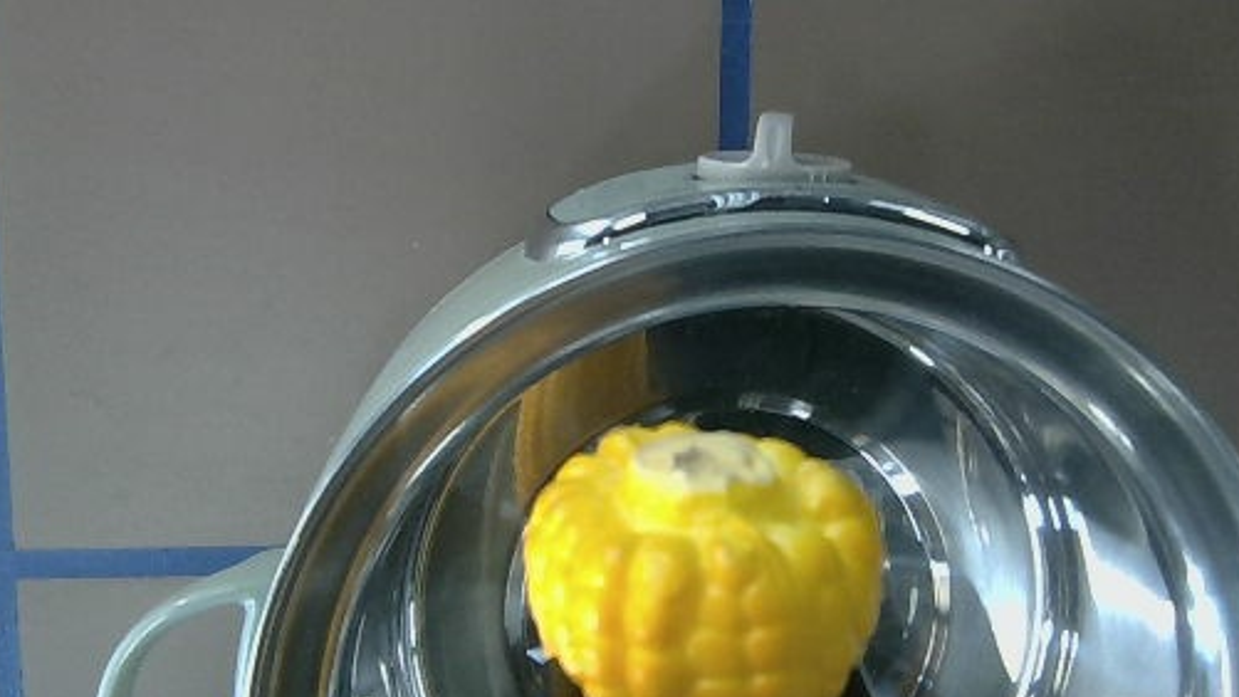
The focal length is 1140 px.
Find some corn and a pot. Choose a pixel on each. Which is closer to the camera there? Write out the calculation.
Corn: pixel (706, 567), depth ≈ 13.9 cm
Pot: pixel (1089, 648), depth ≈ 31.3 cm
Comparison: 13.9 < 31.3
Closer to the camera: corn
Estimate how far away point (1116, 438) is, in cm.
26.1
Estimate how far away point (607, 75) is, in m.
0.36
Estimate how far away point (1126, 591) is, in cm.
29.5
